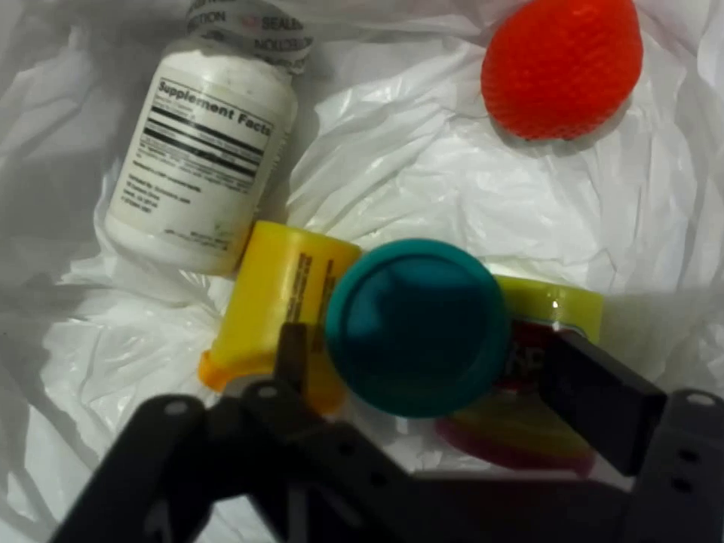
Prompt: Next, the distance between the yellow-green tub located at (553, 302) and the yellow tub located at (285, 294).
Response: The yellow-green tub located at (553, 302) and the yellow tub located at (285, 294) are 3 in apart.

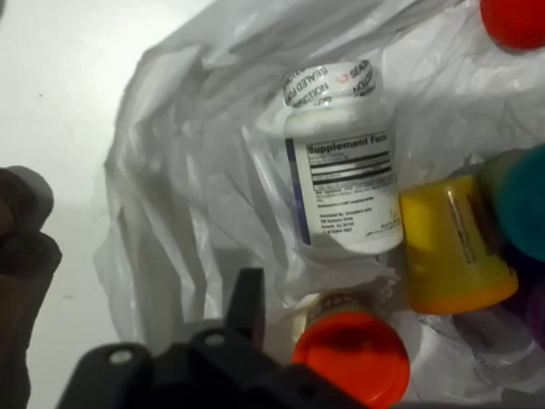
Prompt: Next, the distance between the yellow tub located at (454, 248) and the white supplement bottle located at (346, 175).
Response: The yellow tub located at (454, 248) and the white supplement bottle located at (346, 175) are 2 in apart.

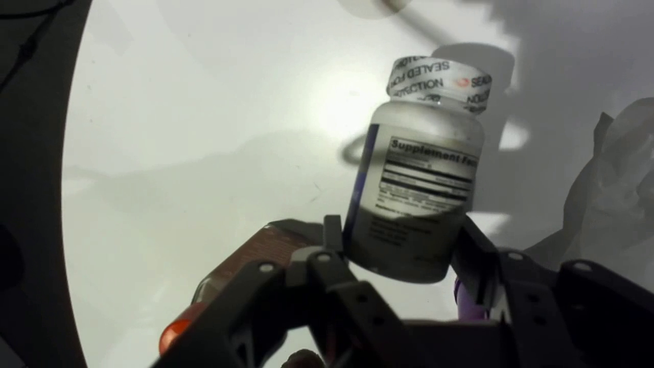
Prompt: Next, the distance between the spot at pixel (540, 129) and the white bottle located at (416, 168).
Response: The spot at pixel (540, 129) and the white bottle located at (416, 168) are 4 in apart.

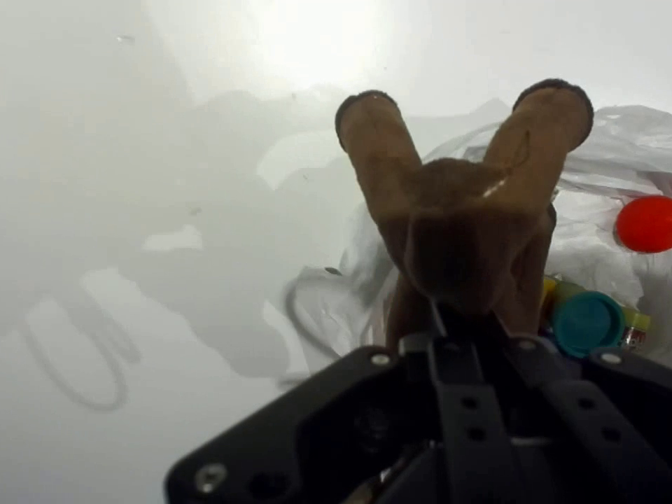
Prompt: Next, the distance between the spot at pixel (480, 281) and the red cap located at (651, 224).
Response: The spot at pixel (480, 281) and the red cap located at (651, 224) are 12 in apart.

